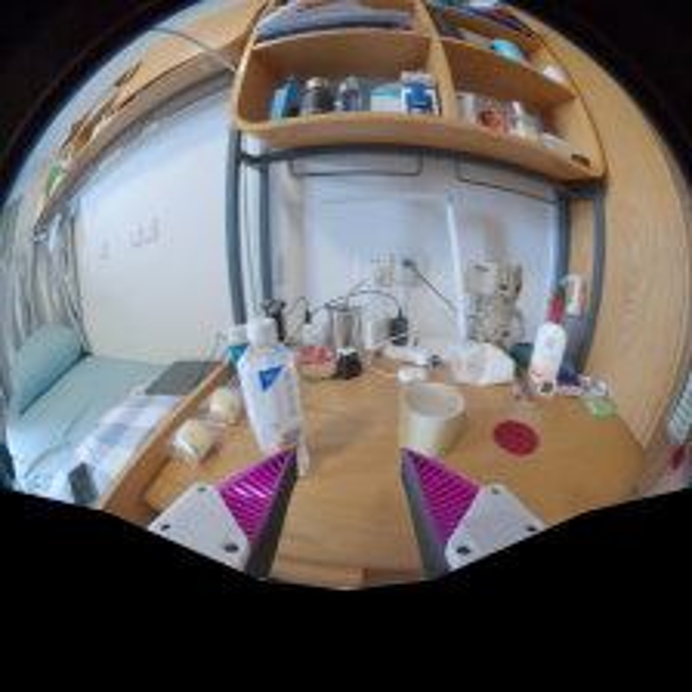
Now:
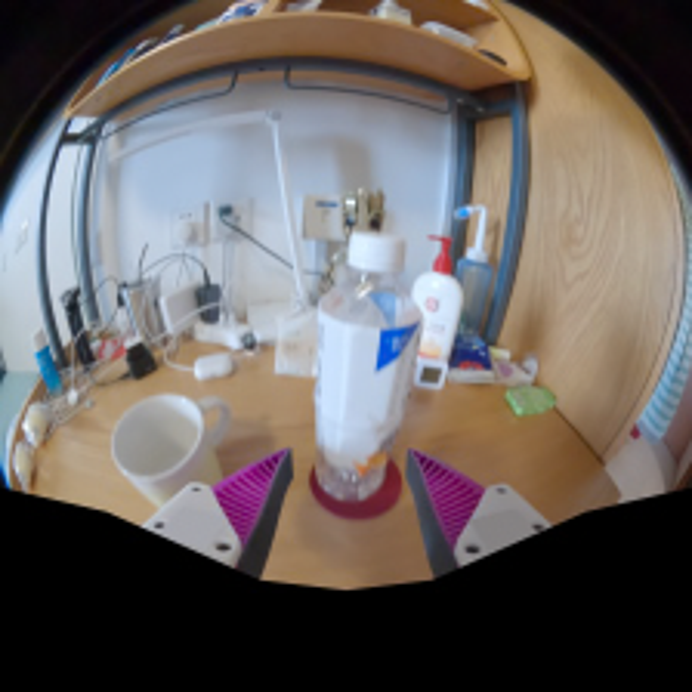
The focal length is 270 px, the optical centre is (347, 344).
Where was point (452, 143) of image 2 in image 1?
[556, 217]
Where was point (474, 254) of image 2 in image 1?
[571, 309]
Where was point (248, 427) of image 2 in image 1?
hidden
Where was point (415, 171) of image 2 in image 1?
[533, 242]
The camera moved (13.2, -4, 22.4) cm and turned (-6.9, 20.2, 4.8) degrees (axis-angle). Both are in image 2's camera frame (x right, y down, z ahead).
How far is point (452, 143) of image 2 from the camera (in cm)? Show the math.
In image 1: (556, 217)
Lens distortion: too large to triangulate
Estimated depth ≈ 44.6 cm
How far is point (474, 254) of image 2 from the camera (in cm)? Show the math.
In image 1: (571, 309)
Lens distortion: too large to triangulate
Estimated depth ≈ 41.2 cm
